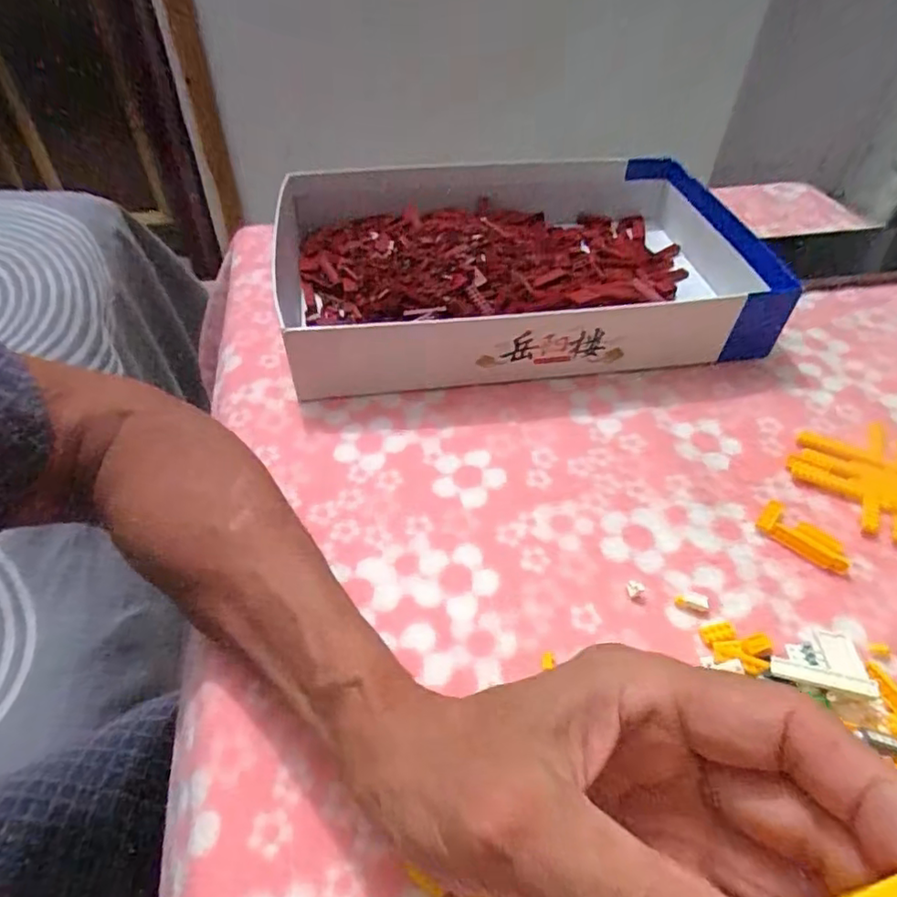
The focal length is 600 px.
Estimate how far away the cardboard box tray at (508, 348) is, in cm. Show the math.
Opposite edges: (276, 311), (788, 268)
Real size ≈ 40.7 cm
Apparent size = √((788 - 276)² + (311 - 268)²) = 514 px
Distance = focal length × real size / apparent size = 600 × 40.7 / 514 = 47.5 cm
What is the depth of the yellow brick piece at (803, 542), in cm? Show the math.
Opposite edges: (760, 511), (849, 570)
Real size ≈ 5.9 cm
Apparent size = √((849 - 760)² + (570 - 511)²) = 107 px
Distance = focal length × real size / apparent size = 600 × 5.9 / 107 = 33.1 cm
